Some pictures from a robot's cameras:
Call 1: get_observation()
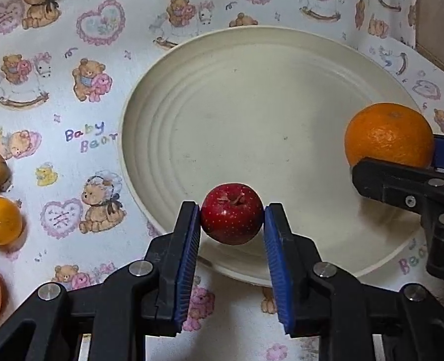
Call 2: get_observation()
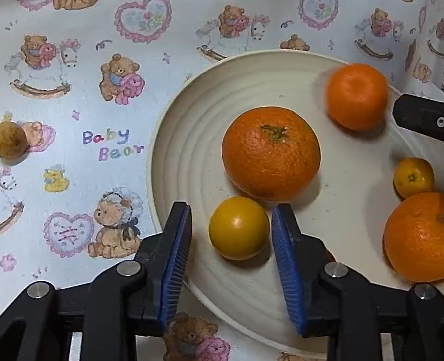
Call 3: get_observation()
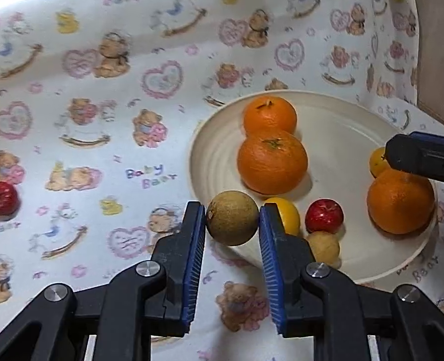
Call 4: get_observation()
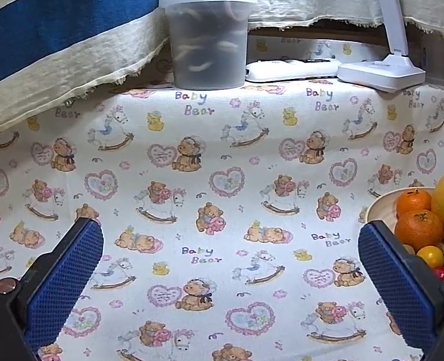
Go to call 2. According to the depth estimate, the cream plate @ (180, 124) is 6.5 inches from the camera.
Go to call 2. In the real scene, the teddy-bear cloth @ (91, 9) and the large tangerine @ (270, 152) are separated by 5.2 inches, point to point.
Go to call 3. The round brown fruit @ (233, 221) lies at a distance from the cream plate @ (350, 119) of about 8.1 inches.
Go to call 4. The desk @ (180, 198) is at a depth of 12.5 inches.
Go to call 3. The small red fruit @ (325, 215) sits 7.4 inches from the camera.
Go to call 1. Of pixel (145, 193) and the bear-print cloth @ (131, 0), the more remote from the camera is the bear-print cloth @ (131, 0).
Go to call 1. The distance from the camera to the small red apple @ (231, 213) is 4.6 inches.
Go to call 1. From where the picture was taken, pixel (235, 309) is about 5.6 inches away.
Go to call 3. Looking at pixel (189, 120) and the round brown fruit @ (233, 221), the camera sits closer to the round brown fruit @ (233, 221).
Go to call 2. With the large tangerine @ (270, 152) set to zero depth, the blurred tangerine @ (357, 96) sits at 1.3 inches.
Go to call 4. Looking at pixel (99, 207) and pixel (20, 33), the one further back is pixel (99, 207).
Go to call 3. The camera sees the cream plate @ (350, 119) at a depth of 10.7 inches.
